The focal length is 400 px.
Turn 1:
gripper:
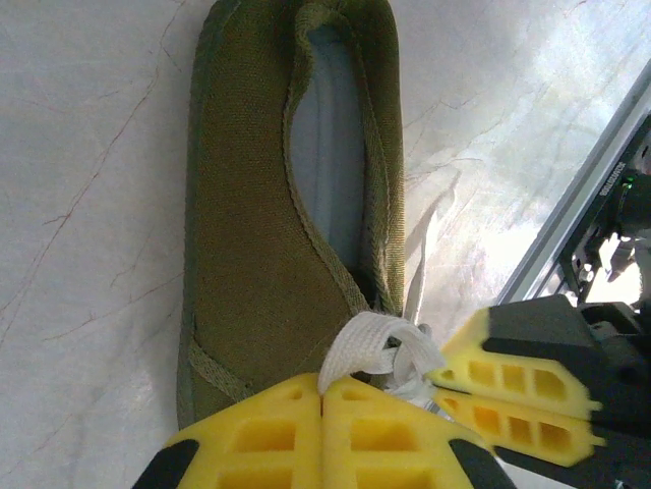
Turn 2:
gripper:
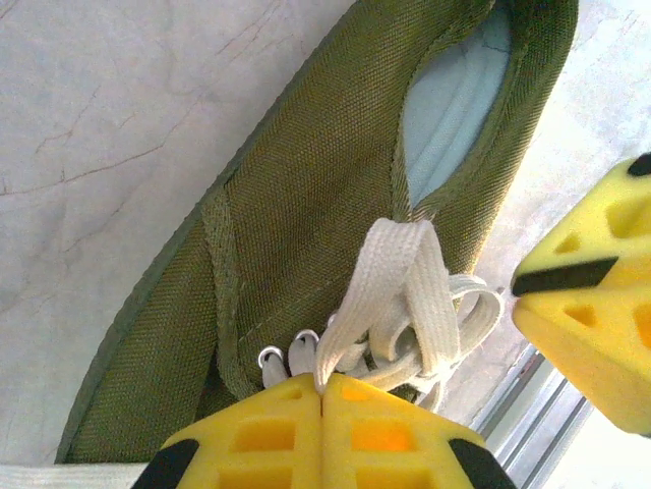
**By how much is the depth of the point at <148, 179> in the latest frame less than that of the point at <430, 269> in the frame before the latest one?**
5.0 in

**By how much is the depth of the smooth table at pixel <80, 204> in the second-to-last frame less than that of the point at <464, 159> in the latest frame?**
1.0 in

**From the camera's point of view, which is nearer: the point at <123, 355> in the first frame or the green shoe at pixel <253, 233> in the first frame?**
the green shoe at pixel <253, 233> in the first frame

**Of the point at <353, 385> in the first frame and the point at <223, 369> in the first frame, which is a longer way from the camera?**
the point at <223, 369> in the first frame

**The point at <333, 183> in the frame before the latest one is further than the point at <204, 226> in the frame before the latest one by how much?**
about 2.1 in

